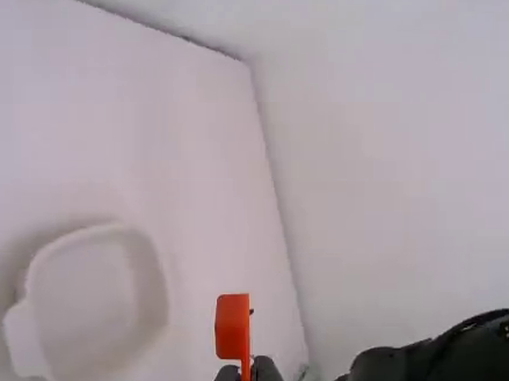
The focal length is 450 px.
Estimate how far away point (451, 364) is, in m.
0.244
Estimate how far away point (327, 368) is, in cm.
102.4
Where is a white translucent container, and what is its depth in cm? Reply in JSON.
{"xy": [92, 308], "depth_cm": 47.3}
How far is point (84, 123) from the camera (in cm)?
50.8
